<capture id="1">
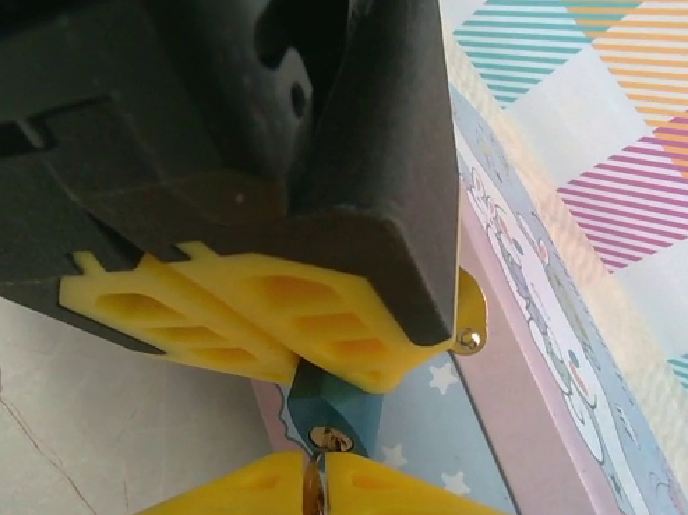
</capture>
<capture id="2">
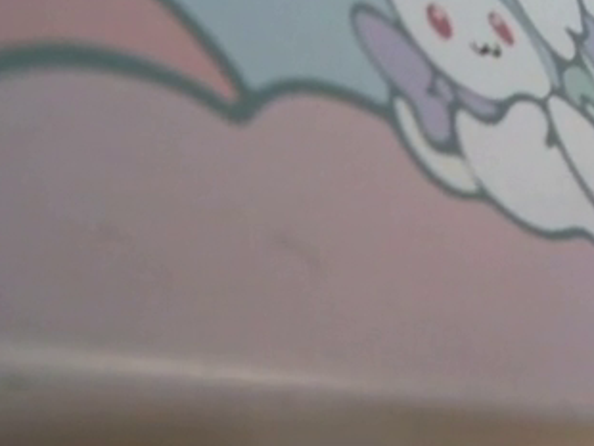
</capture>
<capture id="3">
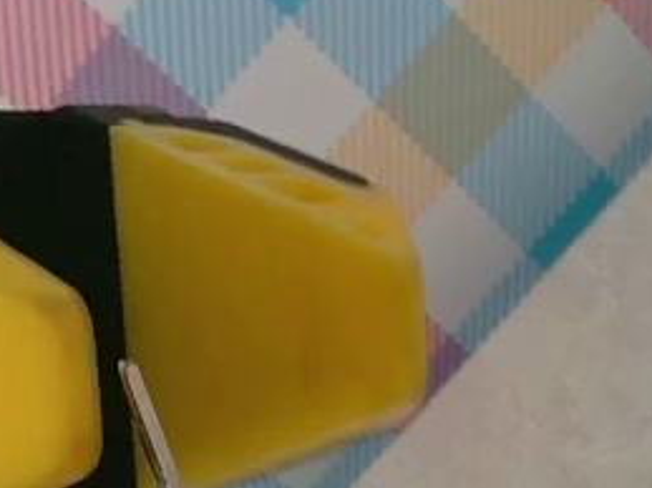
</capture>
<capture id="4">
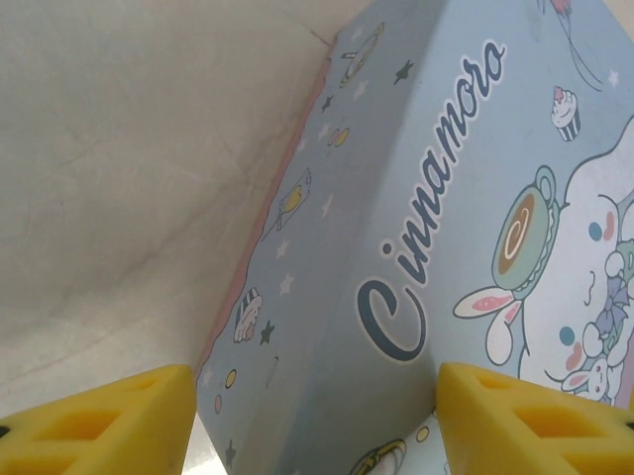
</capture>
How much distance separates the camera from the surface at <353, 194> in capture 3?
The surface at <353, 194> in capture 3 lies at roughly 133 mm from the camera.

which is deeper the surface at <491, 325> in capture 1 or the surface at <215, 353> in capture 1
Of the surface at <491, 325> in capture 1 and the surface at <215, 353> in capture 1, the camera is farther from the surface at <491, 325> in capture 1.

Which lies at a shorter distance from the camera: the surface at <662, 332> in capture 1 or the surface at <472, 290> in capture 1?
Of the surface at <662, 332> in capture 1 and the surface at <472, 290> in capture 1, nearest the camera position is the surface at <472, 290> in capture 1.

